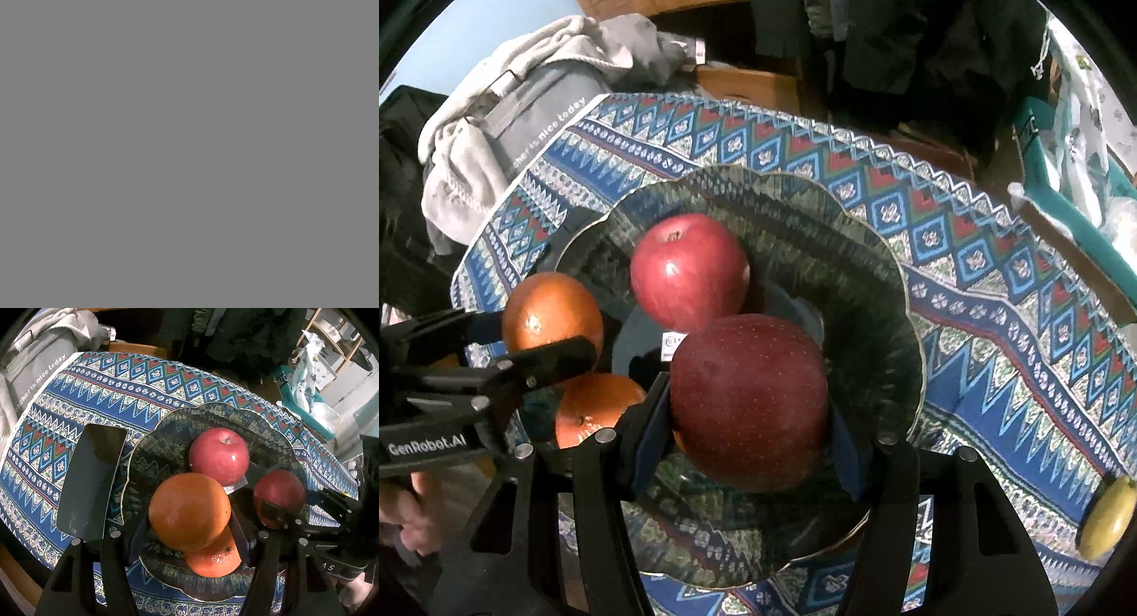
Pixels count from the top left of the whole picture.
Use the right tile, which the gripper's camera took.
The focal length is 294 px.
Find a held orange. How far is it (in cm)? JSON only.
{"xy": [552, 315], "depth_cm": 11.7}
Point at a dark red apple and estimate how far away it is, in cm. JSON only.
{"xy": [749, 399], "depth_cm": 8.9}
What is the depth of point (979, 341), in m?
0.12
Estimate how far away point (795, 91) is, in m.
0.52
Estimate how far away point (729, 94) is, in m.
0.64
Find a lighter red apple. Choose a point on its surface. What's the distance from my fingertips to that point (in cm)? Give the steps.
Where the fingertips would meet: pixel (747, 387), depth ≈ 12.9 cm
Lighter red apple: pixel (689, 270), depth ≈ 14.4 cm
Ahead = object depth - fingertip depth = 14.4 - 12.9 = 1.5 cm
Right of the fingertips ≈ -2.9 cm
Down from the fingertips ≈ -5.4 cm
Total distance = sqrt(ahead^2 + right^2 + down^2) = sqrt(1.5^2 + (-2.9)^2 + (-5.4)^2) = 6.3 cm
